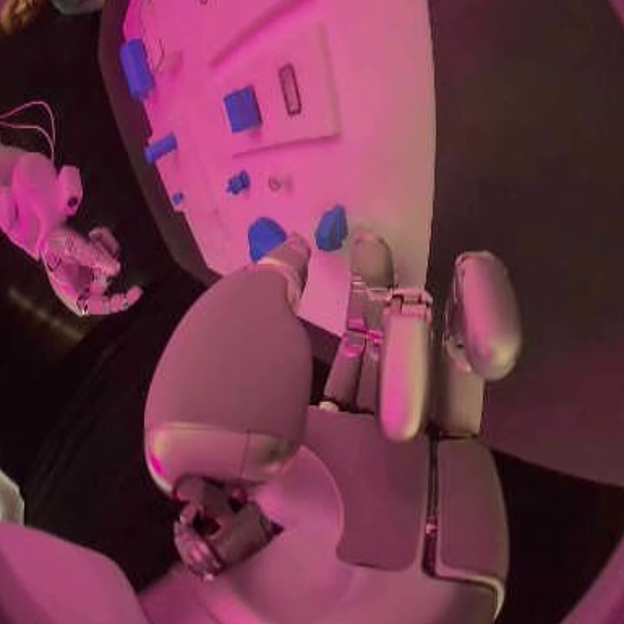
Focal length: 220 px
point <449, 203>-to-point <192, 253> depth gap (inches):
13
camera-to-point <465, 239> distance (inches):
4
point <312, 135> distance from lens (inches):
4
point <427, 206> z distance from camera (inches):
4
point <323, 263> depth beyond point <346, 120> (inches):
3
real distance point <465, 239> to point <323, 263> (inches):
4
